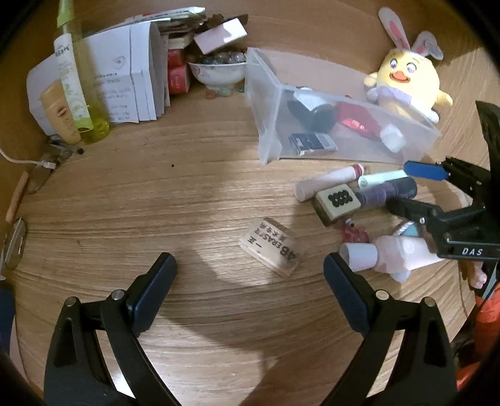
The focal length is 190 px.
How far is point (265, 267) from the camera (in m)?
0.12
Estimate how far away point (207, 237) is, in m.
0.13
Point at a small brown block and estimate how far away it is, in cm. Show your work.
Location: (268, 241)
Opposite edges: (249, 228), (299, 262)
Apparent span = √((299 - 249)² + (262 - 228)²) = 60 px
Physical span ≈ 4.0 cm
Distance = focal length × physical span / apparent span = 190 × 4.0 / 60 = 12.7 cm
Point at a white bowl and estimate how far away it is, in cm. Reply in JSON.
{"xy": [216, 76], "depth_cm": 23.1}
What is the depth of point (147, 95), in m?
0.18
